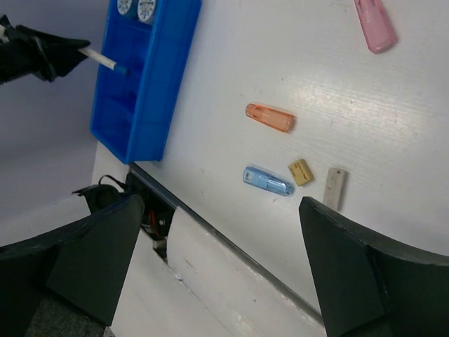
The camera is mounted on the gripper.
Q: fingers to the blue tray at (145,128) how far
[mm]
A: Looks like 435 millimetres.
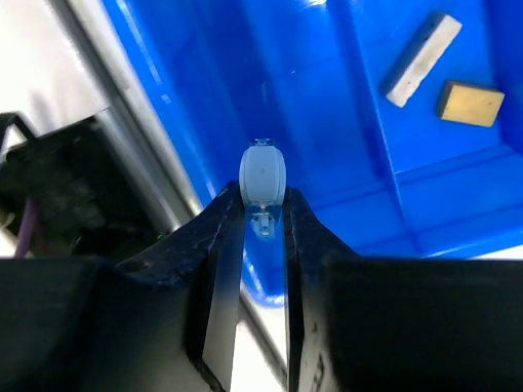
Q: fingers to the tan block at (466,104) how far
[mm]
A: Looks like 152 millimetres.
